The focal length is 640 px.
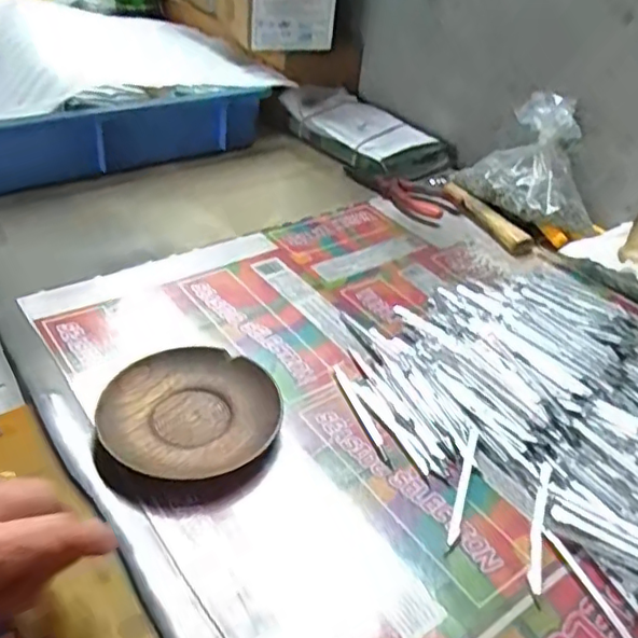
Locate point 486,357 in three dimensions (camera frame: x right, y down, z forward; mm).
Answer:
(122, 28, 465)

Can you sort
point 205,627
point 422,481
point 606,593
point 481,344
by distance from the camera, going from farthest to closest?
point 481,344 → point 422,481 → point 606,593 → point 205,627

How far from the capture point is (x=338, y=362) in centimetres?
48.4

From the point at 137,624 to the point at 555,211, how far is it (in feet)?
1.735

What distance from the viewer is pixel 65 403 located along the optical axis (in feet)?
1.401

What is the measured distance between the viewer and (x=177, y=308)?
52.4 cm

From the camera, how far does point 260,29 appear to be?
740 millimetres

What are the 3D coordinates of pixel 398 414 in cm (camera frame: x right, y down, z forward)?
(5.5, 6.6, 44.1)

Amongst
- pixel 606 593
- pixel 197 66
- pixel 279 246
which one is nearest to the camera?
pixel 606 593

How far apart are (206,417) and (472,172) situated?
1.402ft

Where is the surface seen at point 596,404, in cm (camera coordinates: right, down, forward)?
(19.1, 5.9, 43.9)

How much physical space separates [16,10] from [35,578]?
0.702 meters

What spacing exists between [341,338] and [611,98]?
1.219 feet

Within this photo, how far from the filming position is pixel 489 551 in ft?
1.210

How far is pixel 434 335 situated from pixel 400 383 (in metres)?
0.062

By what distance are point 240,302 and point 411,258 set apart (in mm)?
180

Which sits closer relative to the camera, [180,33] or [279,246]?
[279,246]

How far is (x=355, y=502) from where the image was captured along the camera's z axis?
15.40 inches

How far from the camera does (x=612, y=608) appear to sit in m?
0.347

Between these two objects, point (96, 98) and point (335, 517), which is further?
point (96, 98)

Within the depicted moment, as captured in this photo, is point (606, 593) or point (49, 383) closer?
point (606, 593)

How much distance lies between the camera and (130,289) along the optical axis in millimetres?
539

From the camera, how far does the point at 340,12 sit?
77.7cm
